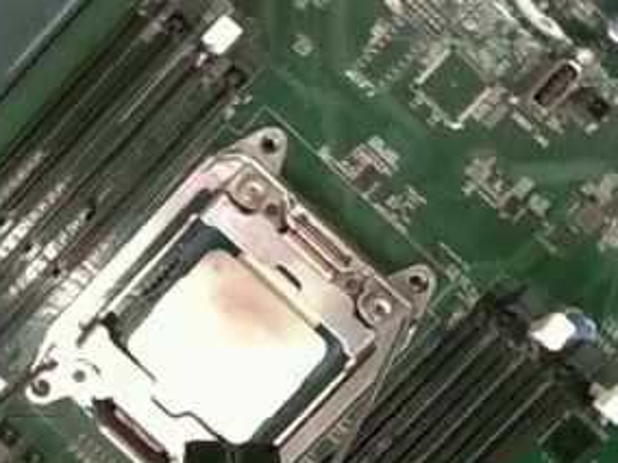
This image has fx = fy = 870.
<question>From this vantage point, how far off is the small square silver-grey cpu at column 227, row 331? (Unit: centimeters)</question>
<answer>23.5</answer>
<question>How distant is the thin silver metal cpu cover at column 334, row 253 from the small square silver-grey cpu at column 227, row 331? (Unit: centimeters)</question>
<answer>3.6</answer>
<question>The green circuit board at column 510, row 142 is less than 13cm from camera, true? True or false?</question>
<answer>False</answer>
